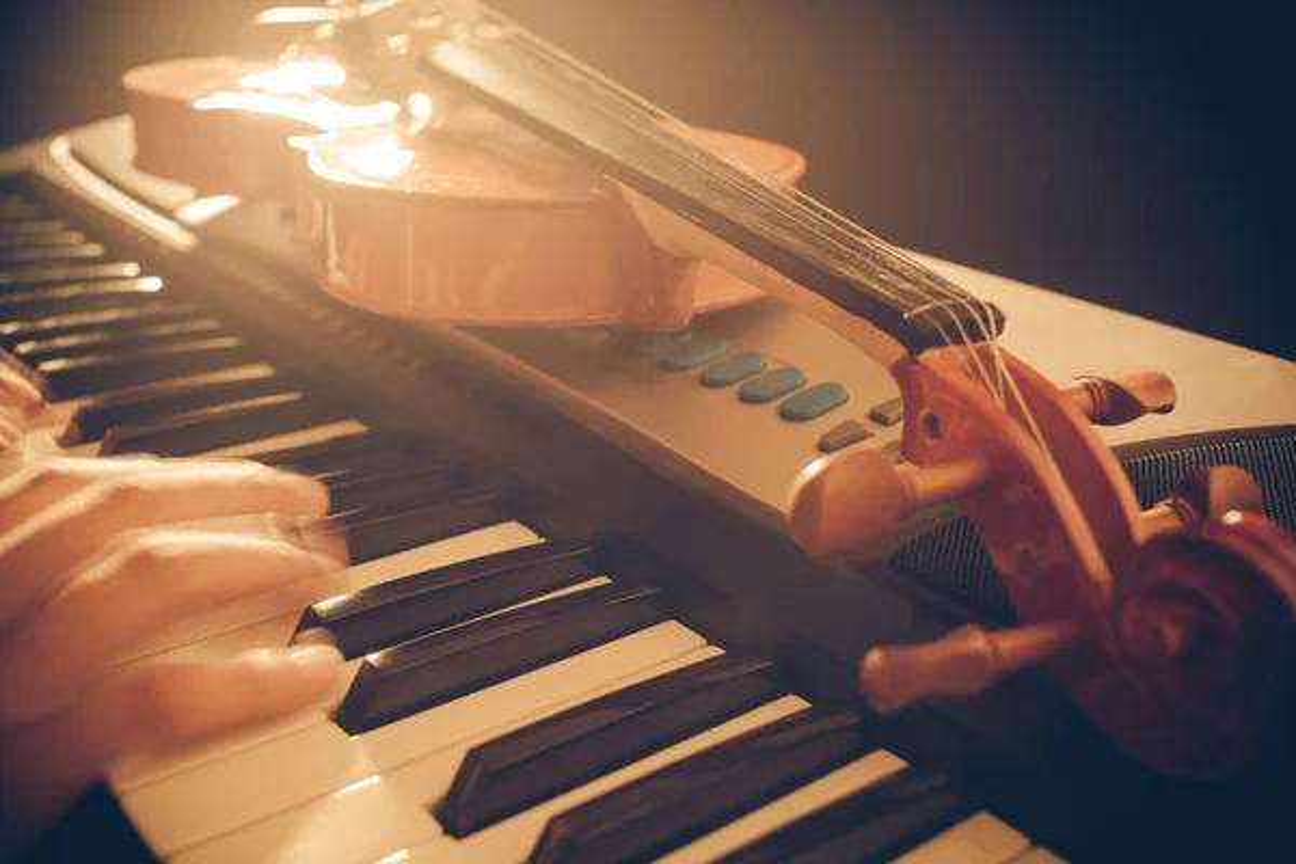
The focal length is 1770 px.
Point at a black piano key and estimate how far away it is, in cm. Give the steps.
Pixel: (601, 739)
Opposite edges: (437, 813), (770, 666)
Size in pixels = √((770 - 437)² + (813 - 666)²) = 364 px
Physical size ≈ 8.3 cm
Depth = focal length × physical size / size in pixels = 1770 × 8.3 / 364 = 40.4 cm
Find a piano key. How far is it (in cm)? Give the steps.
Pixel: (383, 748)
Opposite edges: (137, 826), (703, 640)
Size in pixels = √((703 - 137)² + (826 - 640)²) = 596 px
Physical size ≈ 13.5 cm
Depth = focal length × physical size / size in pixels = 1770 × 13.5 / 596 = 40.1 cm
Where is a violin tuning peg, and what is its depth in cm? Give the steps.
Pixel: (957, 662)
Opposite edges: (860, 685), (1078, 633)
Size in pixels = √((1078 - 860)² + (685 - 633)²) = 224 px
Physical size ≈ 4.4 cm
Depth = focal length × physical size / size in pixels = 1770 × 4.4 / 224 = 34.8 cm
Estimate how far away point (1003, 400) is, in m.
0.393
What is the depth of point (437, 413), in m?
0.547
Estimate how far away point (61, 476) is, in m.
0.448
